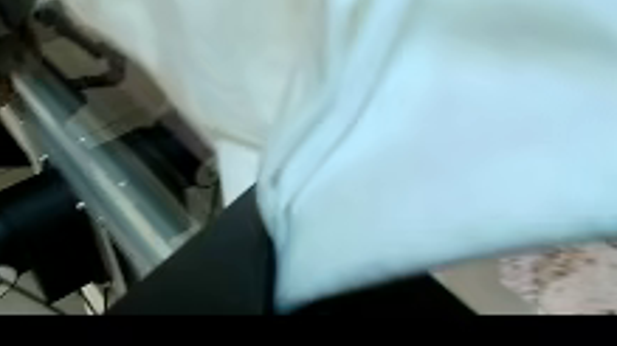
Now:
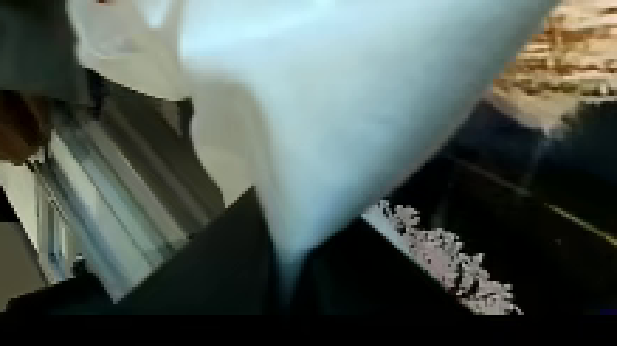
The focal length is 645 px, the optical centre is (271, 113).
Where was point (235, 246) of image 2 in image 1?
on the gripper
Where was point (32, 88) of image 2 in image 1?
out of view
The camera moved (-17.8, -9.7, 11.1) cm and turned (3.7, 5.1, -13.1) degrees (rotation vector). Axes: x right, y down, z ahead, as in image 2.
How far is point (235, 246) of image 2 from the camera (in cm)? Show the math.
Same point in image 1: it moves with the camera, so can't triangulate
Depth by eye: about 12.2 cm
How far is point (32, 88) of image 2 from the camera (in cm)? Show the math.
Same point in image 1: out of view, so can't triangulate
Depth by eye: about 56.3 cm
